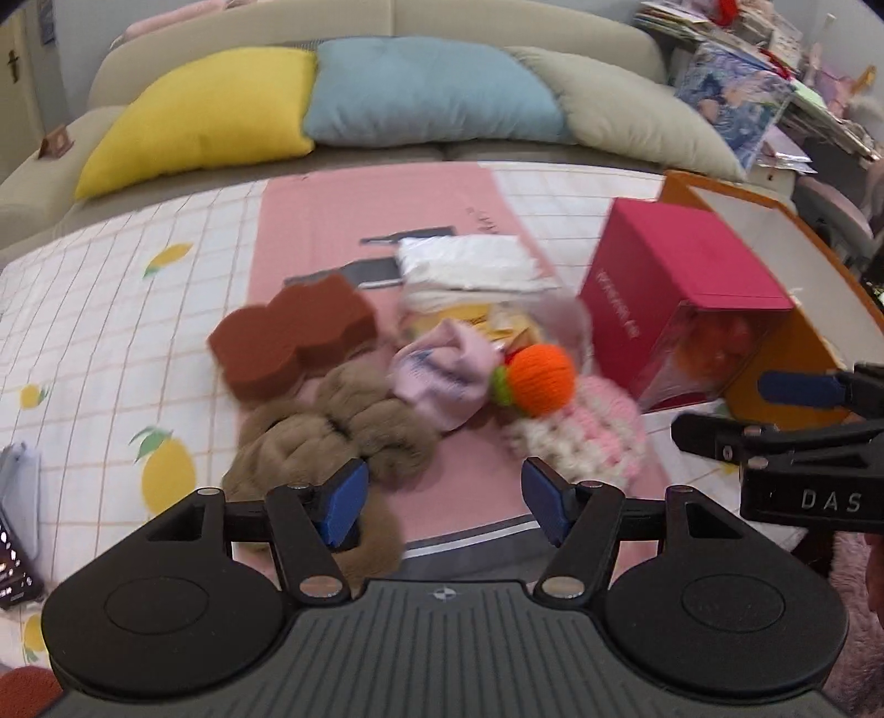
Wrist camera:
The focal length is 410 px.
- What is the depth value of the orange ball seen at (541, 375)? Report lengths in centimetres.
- I'd say 23.2 cm.
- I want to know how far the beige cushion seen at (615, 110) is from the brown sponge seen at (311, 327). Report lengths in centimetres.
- Just about 62.8 cm.
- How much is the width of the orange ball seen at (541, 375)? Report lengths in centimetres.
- roughly 4.0 cm
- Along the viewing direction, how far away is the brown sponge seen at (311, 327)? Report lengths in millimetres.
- 279 mm.
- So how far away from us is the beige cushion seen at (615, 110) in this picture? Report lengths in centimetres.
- Roughly 55.8 cm from the viewpoint.
